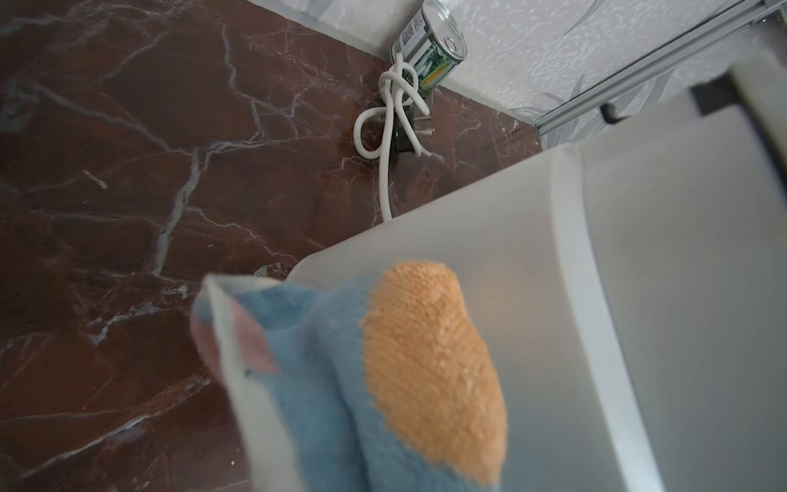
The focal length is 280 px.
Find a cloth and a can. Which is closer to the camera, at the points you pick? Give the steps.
Cloth: pixel (359, 422), depth ≈ 5.7 cm
Can: pixel (430, 43), depth ≈ 31.3 cm
Depths: 5.7 < 31.3
Closer: cloth
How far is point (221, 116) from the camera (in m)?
0.203
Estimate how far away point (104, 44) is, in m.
0.169
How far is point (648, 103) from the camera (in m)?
0.564
